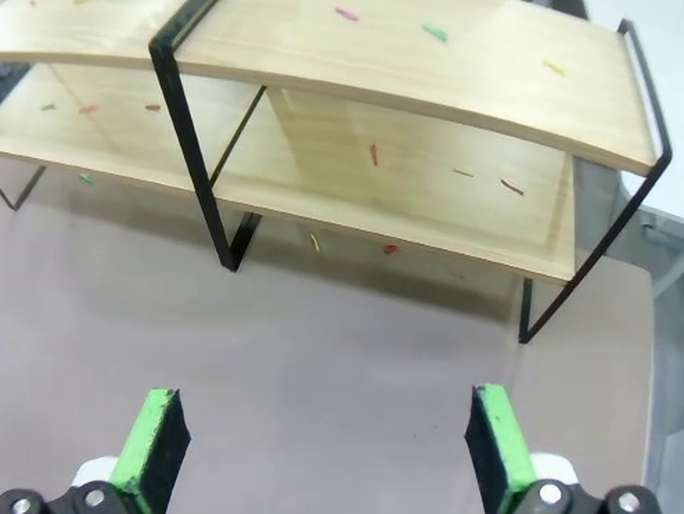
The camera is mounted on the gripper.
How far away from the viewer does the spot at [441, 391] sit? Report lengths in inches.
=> 23.0 in
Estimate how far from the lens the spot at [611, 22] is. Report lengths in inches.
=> 40.6 in
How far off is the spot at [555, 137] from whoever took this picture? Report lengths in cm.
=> 34.1 cm
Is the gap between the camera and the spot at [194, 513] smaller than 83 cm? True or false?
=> true
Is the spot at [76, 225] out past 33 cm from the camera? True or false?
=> true
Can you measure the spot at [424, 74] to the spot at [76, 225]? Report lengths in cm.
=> 58.1 cm
